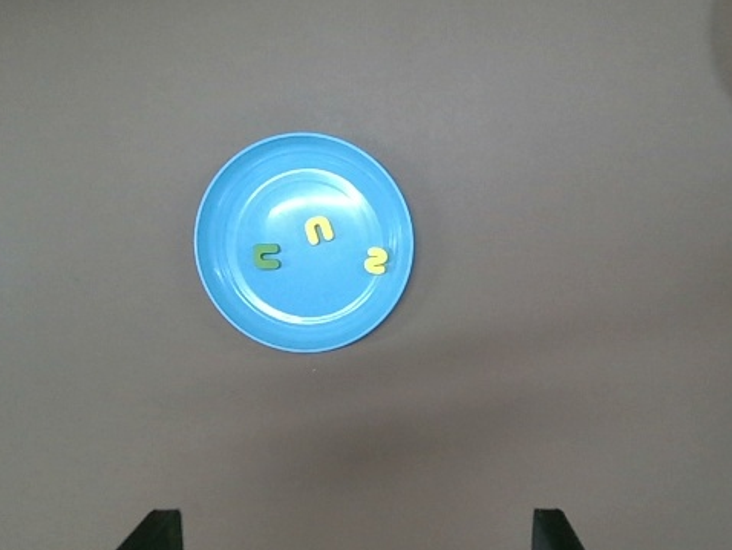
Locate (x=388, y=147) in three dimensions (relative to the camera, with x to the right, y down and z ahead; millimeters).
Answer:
(21, -117, 553)

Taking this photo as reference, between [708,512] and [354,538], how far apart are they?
0.359m

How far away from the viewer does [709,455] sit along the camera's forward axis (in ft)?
1.856

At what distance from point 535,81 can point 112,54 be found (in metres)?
0.386

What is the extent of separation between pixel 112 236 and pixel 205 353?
5.47 inches

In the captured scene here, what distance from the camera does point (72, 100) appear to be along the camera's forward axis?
1.836 ft

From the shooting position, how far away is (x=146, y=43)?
0.553m

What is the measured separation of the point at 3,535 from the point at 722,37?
840 mm

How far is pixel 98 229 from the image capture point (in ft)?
1.863

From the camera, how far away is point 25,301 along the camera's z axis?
1.888ft

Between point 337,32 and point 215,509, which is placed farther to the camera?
point 215,509

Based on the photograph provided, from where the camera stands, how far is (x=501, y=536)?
57.8 centimetres

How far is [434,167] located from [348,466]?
0.299 m

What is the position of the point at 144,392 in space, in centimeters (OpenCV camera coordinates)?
(-21.3, 11.4, 57.9)

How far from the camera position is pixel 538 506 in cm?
57.4

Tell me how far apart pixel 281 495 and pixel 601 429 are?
32.2 cm

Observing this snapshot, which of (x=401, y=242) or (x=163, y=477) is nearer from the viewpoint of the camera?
(x=401, y=242)

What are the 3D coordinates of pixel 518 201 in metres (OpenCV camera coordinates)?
(0.143, -0.069, 0.553)

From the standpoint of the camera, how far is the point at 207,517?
23.08 inches

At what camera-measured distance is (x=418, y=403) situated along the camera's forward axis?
570mm
